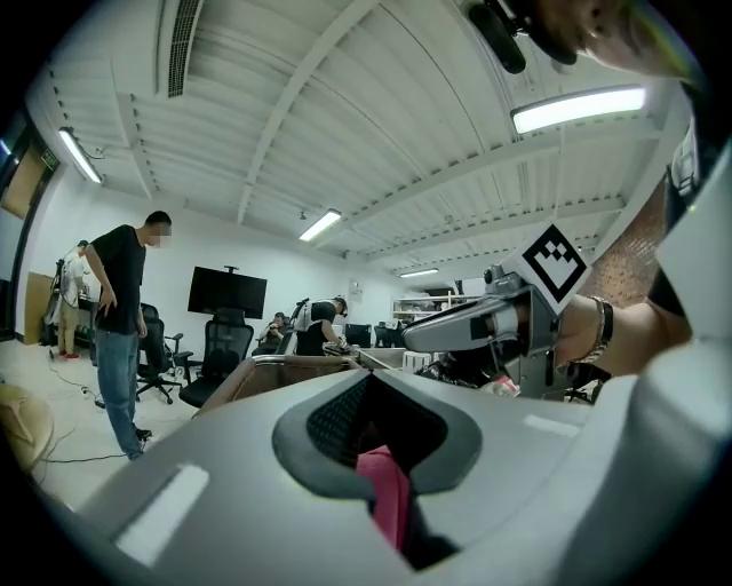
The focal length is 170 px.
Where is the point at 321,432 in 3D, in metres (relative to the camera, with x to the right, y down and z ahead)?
(-0.020, 0.064, 0.062)

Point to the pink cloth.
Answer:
(387,508)

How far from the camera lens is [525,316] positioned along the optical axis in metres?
0.142

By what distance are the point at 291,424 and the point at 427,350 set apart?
151 millimetres

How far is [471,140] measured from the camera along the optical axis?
1598 millimetres

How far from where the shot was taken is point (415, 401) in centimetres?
7.0

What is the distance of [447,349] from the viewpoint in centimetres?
16.3

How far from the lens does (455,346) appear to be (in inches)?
6.28

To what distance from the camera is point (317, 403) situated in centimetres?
6.6

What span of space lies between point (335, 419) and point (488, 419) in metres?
0.068

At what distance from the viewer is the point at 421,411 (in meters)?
0.066

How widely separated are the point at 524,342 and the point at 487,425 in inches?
6.16

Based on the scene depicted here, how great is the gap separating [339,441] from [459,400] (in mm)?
64

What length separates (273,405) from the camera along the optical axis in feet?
0.203

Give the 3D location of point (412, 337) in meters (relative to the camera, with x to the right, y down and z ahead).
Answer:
(0.048, 0.052, 0.176)
